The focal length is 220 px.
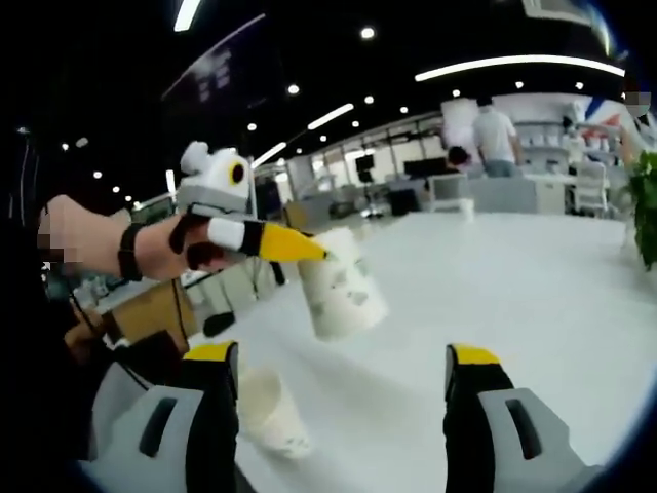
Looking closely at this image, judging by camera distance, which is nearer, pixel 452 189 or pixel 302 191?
pixel 452 189

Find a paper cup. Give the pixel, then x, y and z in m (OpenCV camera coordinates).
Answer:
[342, 285], at (0.002, 0.027, 0.168)

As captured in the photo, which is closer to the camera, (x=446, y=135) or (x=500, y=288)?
(x=500, y=288)

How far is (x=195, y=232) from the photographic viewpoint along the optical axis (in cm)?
16.7

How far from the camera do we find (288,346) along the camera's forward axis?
0.371m

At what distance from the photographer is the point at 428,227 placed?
868 millimetres

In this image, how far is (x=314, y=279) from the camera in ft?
0.571

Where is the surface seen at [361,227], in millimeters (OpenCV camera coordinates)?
(451, -456, 4384)

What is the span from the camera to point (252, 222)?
6.27 inches

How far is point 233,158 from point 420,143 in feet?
17.727

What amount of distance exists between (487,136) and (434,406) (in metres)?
2.501

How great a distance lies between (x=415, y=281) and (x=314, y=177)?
530.8cm

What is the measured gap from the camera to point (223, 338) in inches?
16.98

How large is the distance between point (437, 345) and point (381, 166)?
529.0 cm

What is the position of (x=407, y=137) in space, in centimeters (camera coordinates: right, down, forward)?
(164.3, -275.3, 463.1)

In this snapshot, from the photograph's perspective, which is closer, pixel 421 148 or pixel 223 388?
pixel 223 388

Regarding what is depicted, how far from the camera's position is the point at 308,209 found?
495.0 cm

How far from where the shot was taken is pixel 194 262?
0.224m

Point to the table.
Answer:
(534, 288)
